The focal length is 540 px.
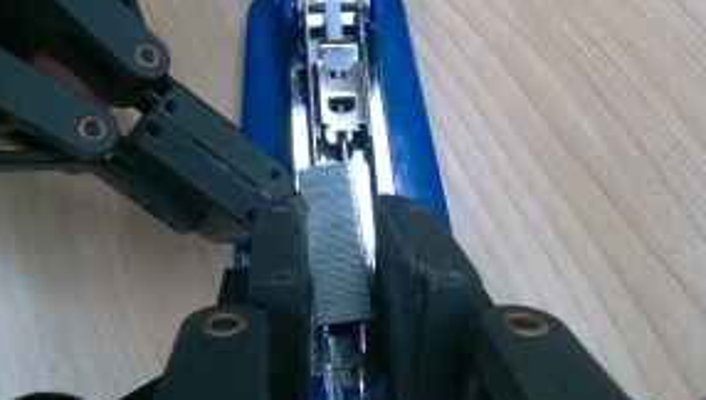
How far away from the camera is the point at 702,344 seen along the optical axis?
14.7cm

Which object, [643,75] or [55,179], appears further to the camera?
[643,75]

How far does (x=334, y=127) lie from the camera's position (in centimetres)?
12.3

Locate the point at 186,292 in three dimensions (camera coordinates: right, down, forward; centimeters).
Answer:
(-4.5, 2.5, 14.0)

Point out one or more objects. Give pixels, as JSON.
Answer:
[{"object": "blue stapler", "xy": [396, 77]}]

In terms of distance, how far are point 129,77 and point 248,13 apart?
6.8 centimetres

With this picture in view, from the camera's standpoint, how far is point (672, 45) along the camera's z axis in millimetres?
181

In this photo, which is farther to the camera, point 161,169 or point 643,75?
point 643,75

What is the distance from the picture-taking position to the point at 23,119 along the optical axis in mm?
89

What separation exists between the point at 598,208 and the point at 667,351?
4.1 cm

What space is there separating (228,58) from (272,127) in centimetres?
3.6

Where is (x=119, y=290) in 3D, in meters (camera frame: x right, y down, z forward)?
(-0.063, 0.024, 0.139)

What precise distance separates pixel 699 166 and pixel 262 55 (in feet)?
0.430

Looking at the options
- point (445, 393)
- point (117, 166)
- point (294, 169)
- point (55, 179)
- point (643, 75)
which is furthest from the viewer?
point (643, 75)

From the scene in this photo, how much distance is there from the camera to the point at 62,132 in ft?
0.304

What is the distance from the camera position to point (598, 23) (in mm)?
182

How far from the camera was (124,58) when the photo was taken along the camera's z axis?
0.103 metres

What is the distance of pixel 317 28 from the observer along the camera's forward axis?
138mm
